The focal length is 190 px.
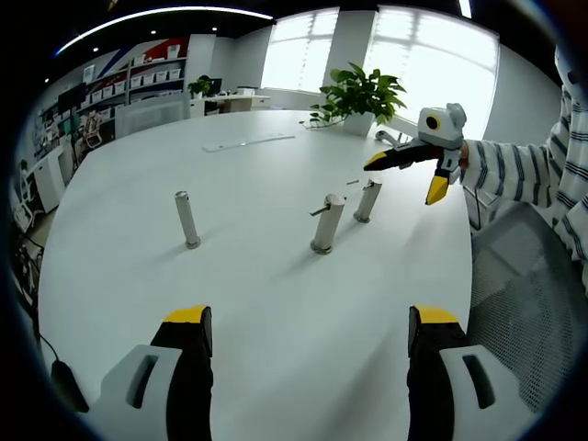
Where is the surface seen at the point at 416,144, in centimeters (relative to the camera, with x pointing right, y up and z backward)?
(18.9, 13.8, -27.8)

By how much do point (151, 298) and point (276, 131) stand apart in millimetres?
617

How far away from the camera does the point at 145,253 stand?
0.160m

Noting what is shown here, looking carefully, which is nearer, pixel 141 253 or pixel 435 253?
pixel 141 253

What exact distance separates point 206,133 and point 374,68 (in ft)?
8.271

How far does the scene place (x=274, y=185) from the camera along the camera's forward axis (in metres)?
0.313

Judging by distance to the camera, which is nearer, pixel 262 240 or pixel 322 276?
pixel 322 276

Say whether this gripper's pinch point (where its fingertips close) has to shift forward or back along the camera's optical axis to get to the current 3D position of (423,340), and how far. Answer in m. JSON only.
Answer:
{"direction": "back", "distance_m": 0.048}

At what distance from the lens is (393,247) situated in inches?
9.55

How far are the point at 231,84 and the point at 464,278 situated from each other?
17.782 ft

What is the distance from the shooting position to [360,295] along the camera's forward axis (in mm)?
178

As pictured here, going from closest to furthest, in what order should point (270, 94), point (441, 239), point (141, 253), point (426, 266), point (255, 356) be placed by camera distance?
point (255, 356) → point (141, 253) → point (426, 266) → point (441, 239) → point (270, 94)

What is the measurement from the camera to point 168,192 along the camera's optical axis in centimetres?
25.2

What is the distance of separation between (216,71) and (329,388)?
5522mm

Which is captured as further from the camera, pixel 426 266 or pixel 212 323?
pixel 426 266

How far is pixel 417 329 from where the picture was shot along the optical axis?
0.078 m

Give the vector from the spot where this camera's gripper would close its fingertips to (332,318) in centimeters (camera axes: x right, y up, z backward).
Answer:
(1.8, -2.3, -3.9)

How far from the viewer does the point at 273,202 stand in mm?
275

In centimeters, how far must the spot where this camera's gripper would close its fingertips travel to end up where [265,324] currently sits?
5.0

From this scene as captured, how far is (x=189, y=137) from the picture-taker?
18.98 inches

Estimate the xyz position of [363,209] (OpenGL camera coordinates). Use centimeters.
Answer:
(7.9, 2.1, -26.4)

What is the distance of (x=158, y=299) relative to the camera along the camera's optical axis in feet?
0.421

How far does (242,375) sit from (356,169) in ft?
1.475

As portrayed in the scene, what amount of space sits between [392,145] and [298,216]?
83.8 cm

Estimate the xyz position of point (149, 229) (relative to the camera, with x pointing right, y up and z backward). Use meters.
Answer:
(-0.199, -0.006, -0.187)

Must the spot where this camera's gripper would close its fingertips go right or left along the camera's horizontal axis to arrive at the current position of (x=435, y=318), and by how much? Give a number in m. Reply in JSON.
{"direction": "right", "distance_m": 0.068}

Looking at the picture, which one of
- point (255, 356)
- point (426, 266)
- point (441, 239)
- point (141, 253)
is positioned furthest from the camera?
point (441, 239)
